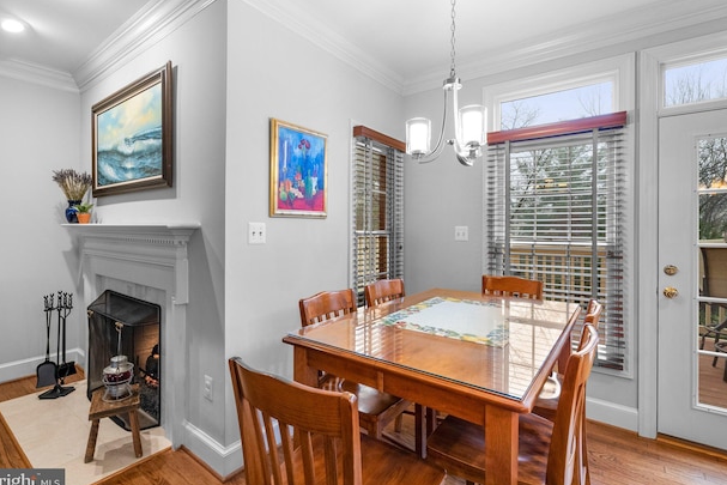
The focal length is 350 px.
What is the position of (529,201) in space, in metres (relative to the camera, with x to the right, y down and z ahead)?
(1.26, -0.31, 2.67)

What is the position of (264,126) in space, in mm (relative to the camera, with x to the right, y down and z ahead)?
(-571, -668, 2030)

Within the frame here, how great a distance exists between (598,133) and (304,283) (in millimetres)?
2222

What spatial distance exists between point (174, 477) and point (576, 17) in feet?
12.0

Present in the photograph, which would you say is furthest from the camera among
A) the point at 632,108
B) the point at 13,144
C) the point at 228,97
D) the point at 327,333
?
the point at 13,144

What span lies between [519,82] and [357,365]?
2.56 metres

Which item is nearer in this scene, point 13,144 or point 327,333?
point 327,333

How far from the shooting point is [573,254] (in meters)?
2.51

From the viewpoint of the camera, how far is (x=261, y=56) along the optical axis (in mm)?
2002

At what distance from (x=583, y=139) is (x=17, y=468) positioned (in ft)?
12.8

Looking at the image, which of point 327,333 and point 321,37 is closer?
point 327,333

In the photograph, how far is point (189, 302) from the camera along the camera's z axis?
6.81 ft

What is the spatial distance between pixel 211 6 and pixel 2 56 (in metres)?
2.17

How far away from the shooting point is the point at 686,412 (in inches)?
84.8

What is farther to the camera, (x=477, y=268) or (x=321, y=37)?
(x=477, y=268)

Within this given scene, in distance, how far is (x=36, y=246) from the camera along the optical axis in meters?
3.07

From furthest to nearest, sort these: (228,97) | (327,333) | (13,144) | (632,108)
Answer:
1. (13,144)
2. (632,108)
3. (228,97)
4. (327,333)

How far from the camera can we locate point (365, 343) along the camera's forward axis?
4.56 feet

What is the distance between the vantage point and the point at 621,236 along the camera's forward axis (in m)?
2.34

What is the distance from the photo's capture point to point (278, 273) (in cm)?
214

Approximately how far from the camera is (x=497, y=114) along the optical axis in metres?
2.86

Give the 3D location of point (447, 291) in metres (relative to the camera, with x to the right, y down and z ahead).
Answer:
(0.57, 0.33, 2.39)

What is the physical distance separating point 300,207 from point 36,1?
76.7 inches
